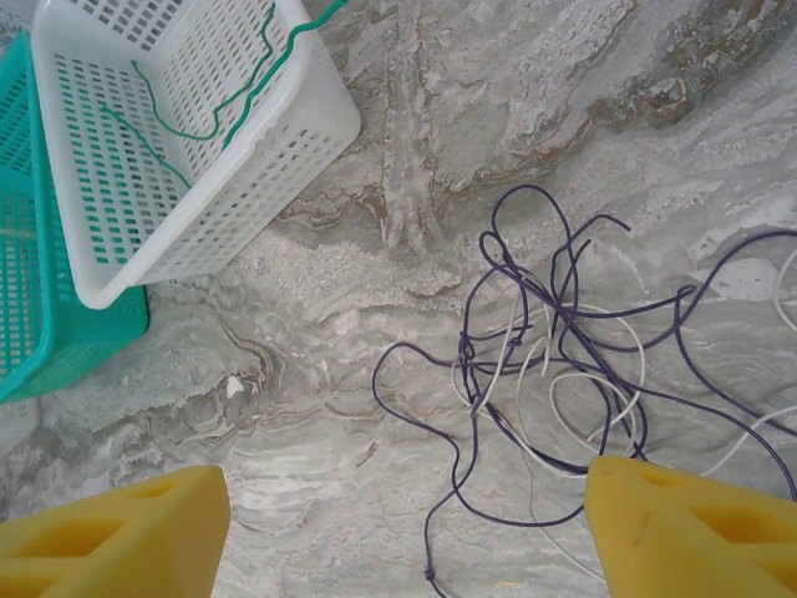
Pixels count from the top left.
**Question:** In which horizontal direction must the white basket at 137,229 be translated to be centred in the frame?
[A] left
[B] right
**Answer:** [B] right

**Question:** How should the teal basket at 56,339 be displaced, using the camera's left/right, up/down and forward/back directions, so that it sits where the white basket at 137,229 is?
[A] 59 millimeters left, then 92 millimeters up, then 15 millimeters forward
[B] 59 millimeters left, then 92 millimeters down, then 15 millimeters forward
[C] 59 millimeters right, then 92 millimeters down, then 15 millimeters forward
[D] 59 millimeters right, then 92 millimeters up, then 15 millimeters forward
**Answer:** [D] 59 millimeters right, then 92 millimeters up, then 15 millimeters forward

